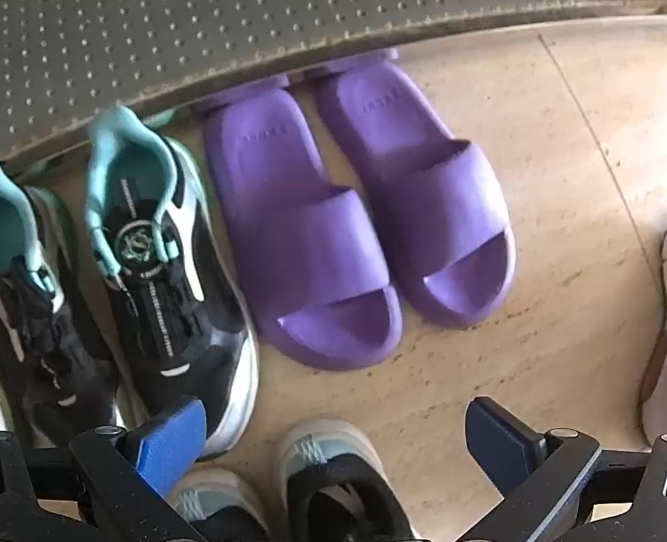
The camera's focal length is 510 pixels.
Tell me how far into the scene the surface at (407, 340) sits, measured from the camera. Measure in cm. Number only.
39.6
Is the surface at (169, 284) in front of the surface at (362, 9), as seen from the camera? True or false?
True.
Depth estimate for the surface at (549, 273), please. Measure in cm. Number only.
42.1
